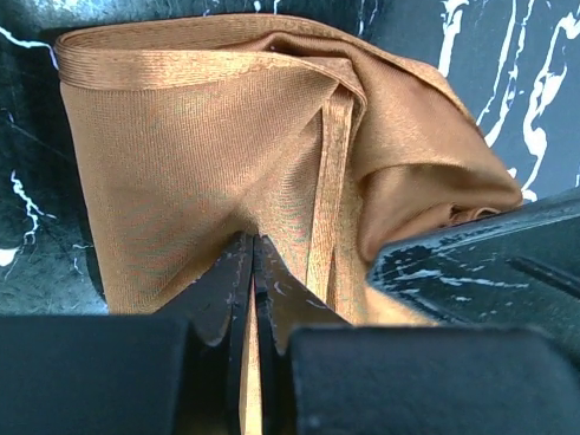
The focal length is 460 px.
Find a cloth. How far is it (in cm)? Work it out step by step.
Pixel: (275, 127)
Opposite edges: (77, 158), (511, 177)
Size in the image = √((511 − 77)² + (177 − 158)²) = 434 px
Real size ≈ 12.1 cm
Distance from the camera = focal length × real size / size in the image = 460 × 12.1 / 434 = 12.8 cm
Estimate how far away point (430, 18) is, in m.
0.158
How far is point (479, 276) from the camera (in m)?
0.116
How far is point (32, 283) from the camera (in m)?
0.125
